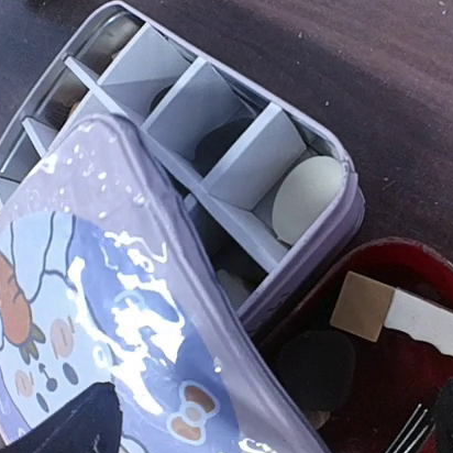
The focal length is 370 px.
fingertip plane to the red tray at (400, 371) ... 4.2 cm
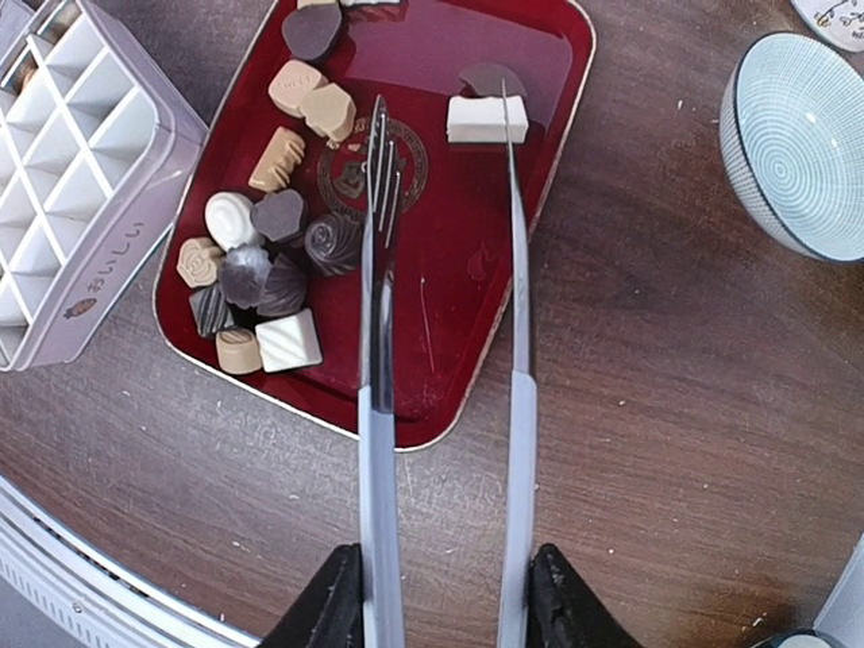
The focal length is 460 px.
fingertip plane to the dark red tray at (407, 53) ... 18.6 cm
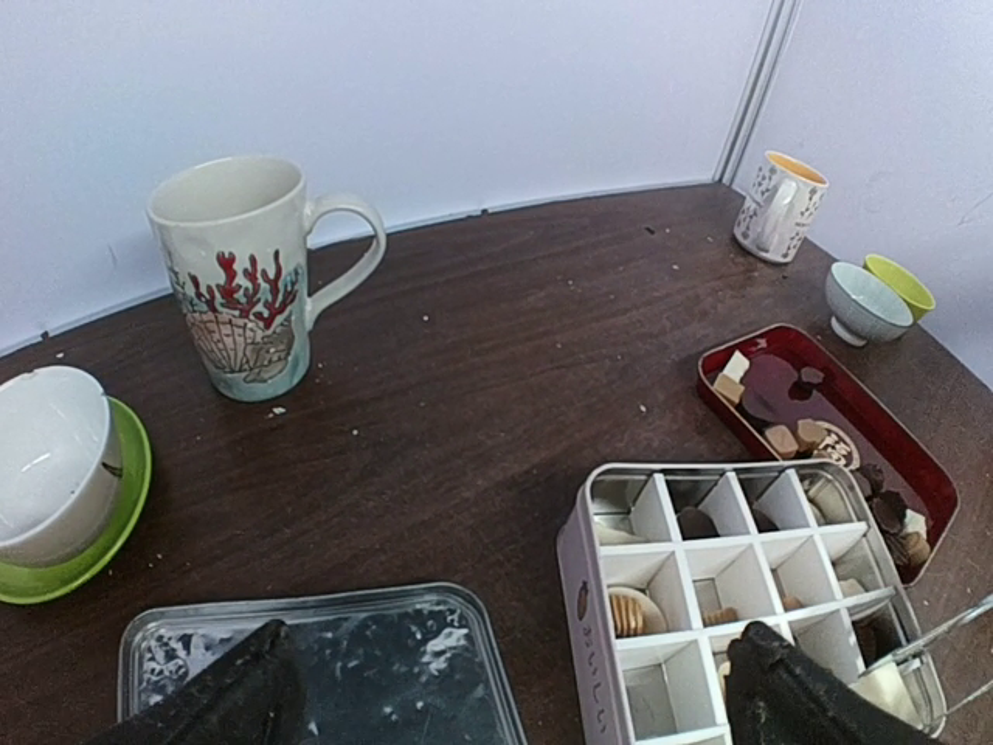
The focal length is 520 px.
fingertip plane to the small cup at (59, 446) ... 13.1 cm
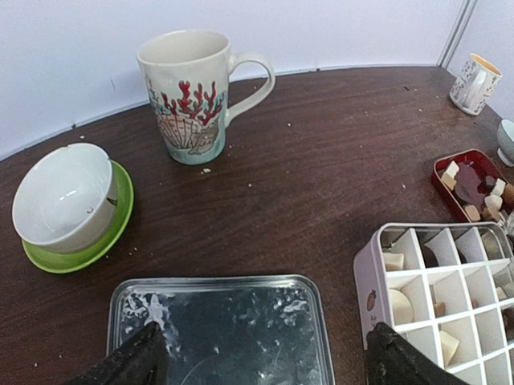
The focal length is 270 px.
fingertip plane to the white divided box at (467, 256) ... 13.1 cm
